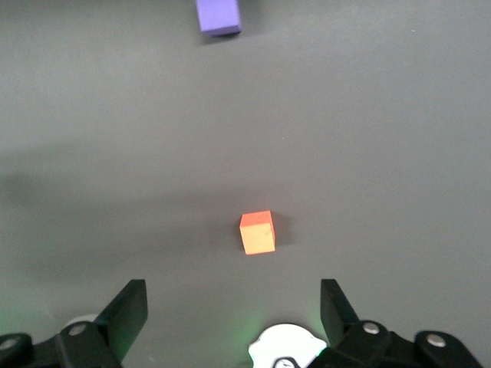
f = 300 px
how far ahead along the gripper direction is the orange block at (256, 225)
16.4 inches along the approach axis.
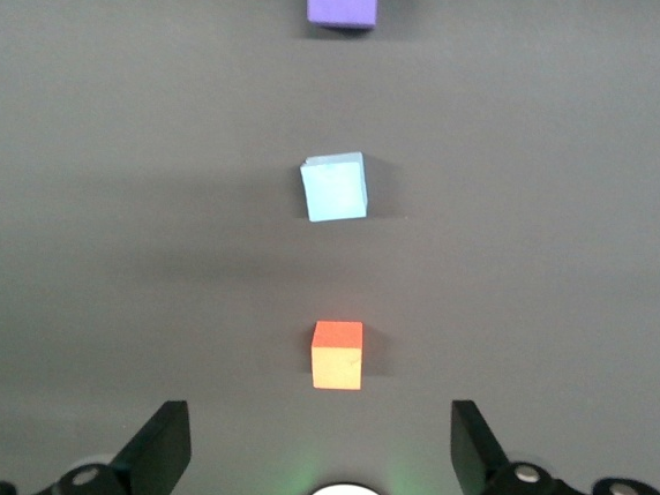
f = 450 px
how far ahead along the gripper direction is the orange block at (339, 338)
15.6 inches along the approach axis.
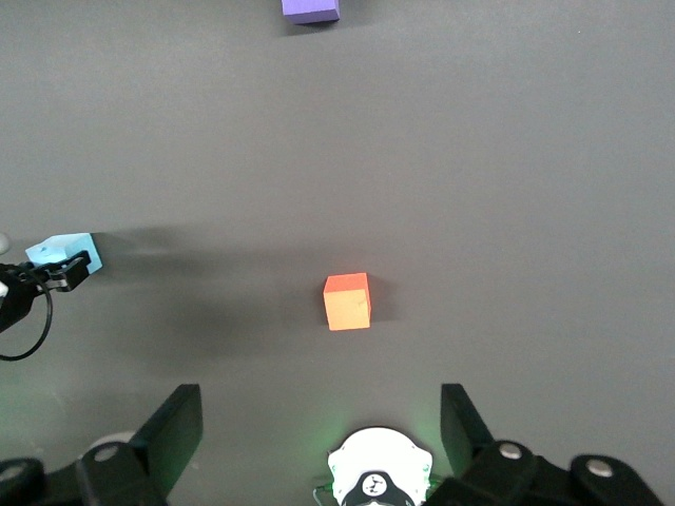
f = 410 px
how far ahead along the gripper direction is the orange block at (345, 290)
16.7 inches along the approach axis.
